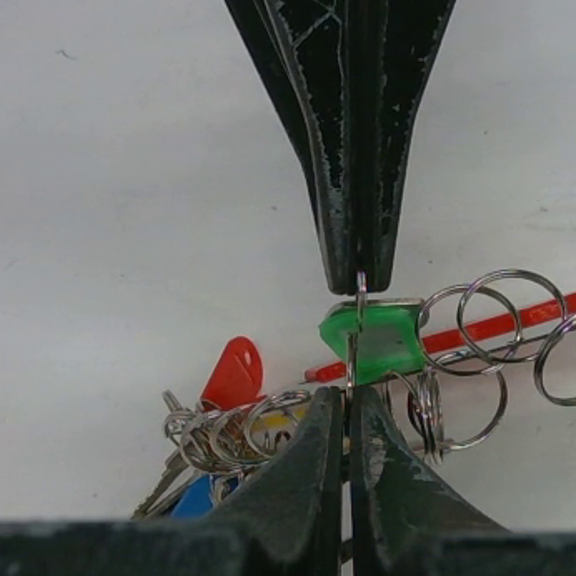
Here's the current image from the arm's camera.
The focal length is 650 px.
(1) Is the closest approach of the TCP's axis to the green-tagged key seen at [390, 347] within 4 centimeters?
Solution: Yep.
